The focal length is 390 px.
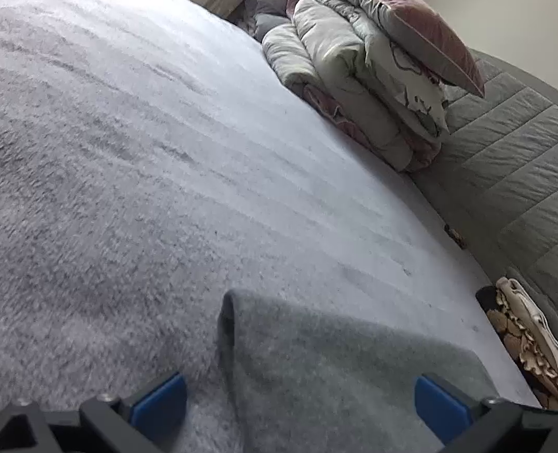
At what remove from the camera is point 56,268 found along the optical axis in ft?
0.450

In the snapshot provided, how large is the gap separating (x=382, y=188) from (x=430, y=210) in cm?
30.8

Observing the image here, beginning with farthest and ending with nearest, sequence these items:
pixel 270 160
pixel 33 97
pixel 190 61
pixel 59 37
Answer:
pixel 190 61 → pixel 270 160 → pixel 59 37 → pixel 33 97

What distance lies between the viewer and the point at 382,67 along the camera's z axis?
2.935 feet

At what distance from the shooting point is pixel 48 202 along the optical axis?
0.522 feet

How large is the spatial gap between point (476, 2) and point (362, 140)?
1243 mm

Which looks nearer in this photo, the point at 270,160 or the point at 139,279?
the point at 139,279

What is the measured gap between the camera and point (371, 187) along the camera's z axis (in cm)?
69.3

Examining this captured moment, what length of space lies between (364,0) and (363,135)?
0.405m

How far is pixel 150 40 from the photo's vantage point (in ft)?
1.594

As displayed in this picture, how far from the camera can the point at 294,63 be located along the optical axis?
101.4cm

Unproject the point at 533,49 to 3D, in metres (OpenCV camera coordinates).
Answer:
(0.981, -0.754, 1.192)

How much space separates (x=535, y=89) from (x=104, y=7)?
131.7 centimetres

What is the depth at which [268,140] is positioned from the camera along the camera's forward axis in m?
0.471

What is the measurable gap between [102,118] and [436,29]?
35.59 inches

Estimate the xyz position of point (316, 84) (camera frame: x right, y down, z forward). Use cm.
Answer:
(9.4, -37.3, 97.1)

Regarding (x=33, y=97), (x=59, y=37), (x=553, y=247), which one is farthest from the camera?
(x=553, y=247)

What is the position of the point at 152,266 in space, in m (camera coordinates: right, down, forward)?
(-0.059, 0.018, 0.176)

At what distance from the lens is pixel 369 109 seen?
39.56 inches

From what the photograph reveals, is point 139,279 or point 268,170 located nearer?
point 139,279

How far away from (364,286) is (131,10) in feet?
1.964

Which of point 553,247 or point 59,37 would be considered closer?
point 59,37

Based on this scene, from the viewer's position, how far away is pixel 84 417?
7.4 cm
